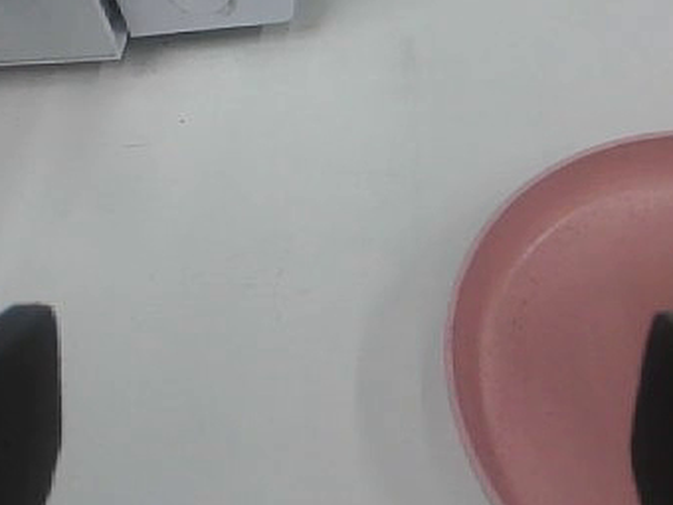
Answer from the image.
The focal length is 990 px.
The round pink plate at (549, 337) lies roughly 28 cm from the fingertips.
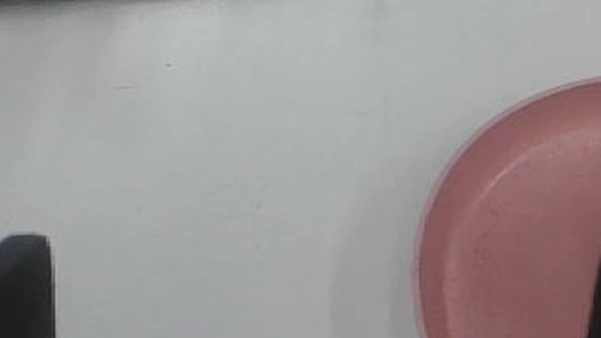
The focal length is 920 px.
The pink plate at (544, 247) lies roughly 29 cm from the fingertips.
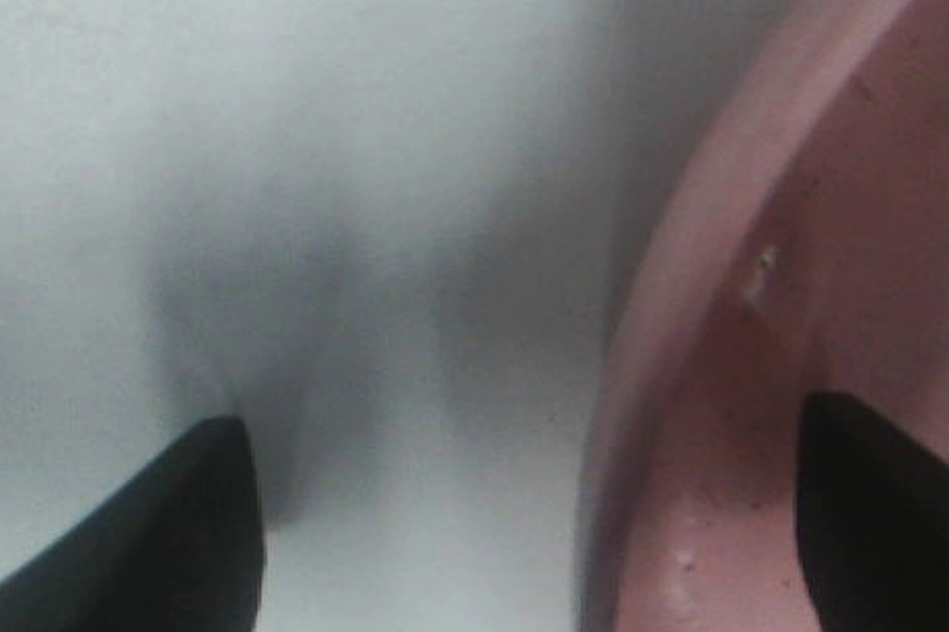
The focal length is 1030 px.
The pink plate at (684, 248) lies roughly 3 cm from the fingertips.
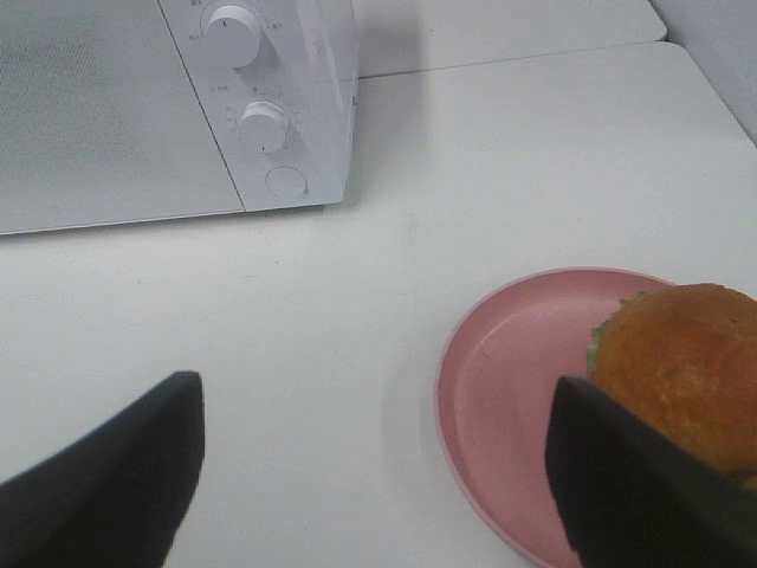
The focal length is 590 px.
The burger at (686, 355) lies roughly 19 cm from the fingertips.
